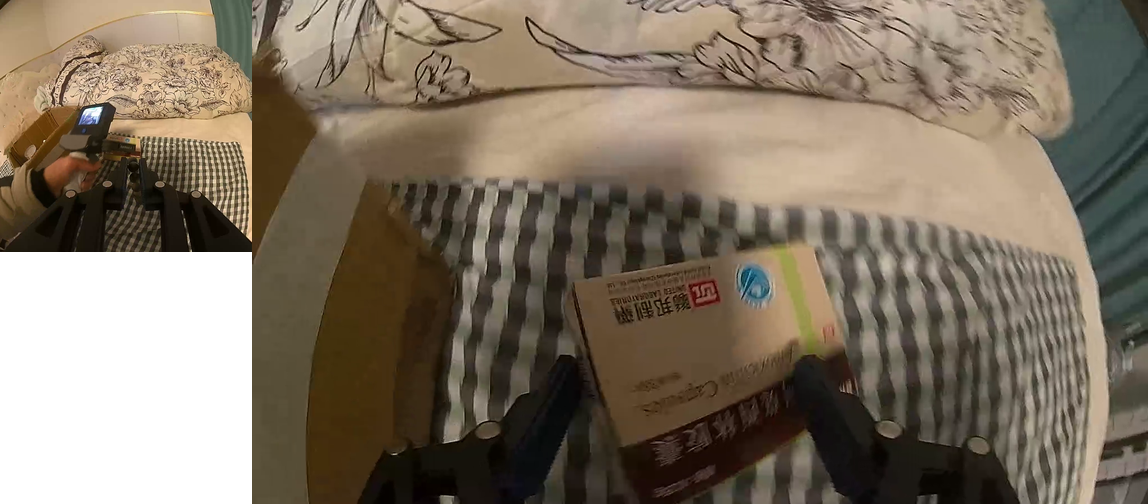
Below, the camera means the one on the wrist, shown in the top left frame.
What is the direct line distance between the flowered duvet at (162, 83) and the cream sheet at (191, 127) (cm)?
19.7 centimetres

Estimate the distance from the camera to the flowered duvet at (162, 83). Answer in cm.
42.1 centimetres

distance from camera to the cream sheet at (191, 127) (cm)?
37.7 centimetres

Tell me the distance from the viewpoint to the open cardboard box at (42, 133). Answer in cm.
42.0 centimetres

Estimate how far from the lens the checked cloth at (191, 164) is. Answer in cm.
26.1 centimetres

